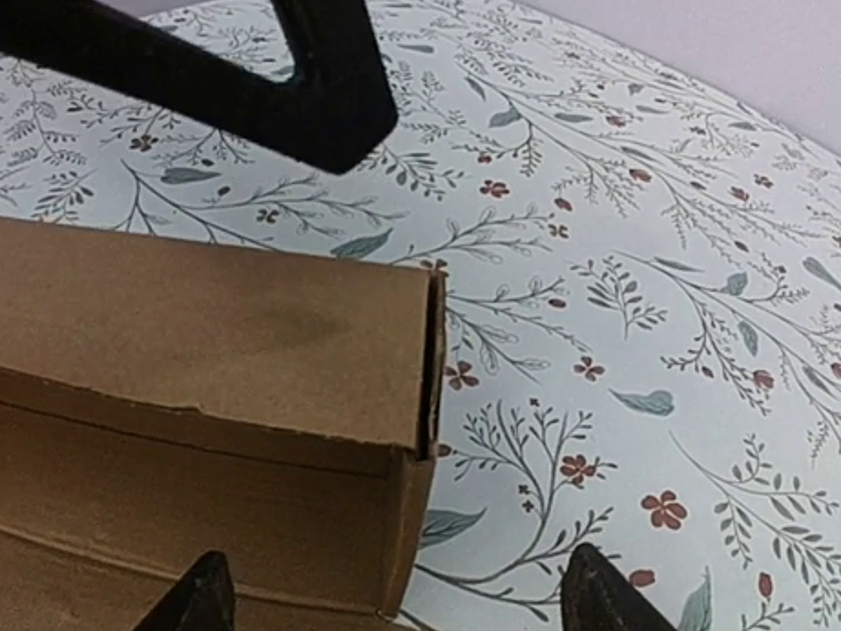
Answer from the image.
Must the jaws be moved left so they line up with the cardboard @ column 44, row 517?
yes
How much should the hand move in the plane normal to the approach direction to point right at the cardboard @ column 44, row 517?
left by 11.3 cm; down by 6.0 cm
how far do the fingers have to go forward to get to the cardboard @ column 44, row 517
roughly 5.7 cm
